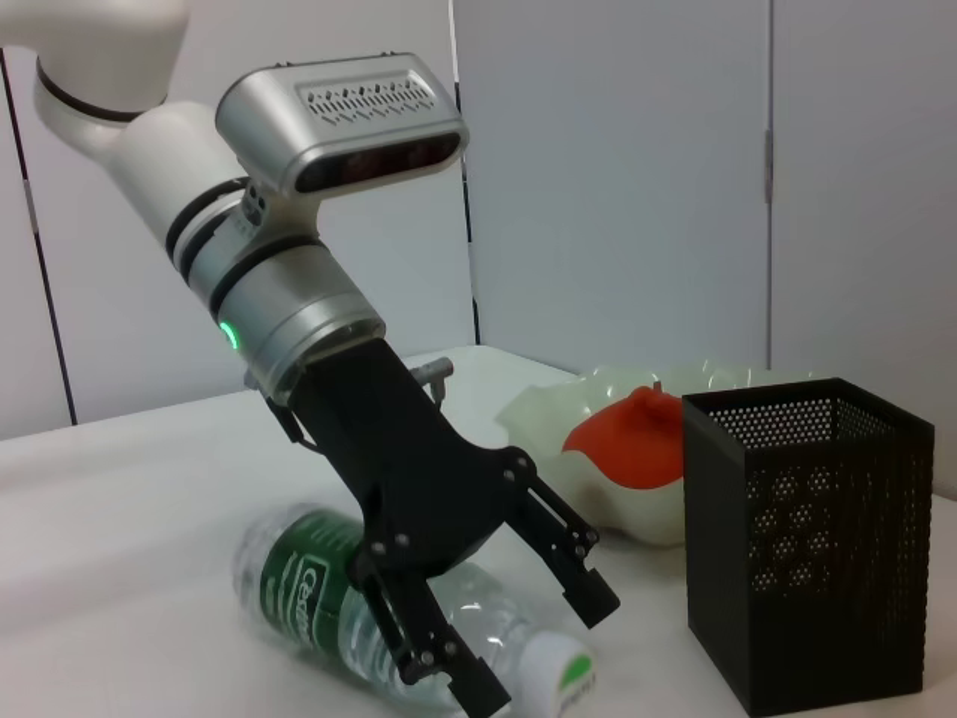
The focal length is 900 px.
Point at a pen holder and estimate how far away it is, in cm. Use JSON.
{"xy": [809, 474], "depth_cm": 32.7}
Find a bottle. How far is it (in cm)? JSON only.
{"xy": [290, 582], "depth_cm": 38.9}
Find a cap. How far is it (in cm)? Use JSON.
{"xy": [557, 664], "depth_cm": 33.6}
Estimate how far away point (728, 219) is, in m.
0.641
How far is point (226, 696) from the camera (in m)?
0.390
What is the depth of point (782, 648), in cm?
34.4
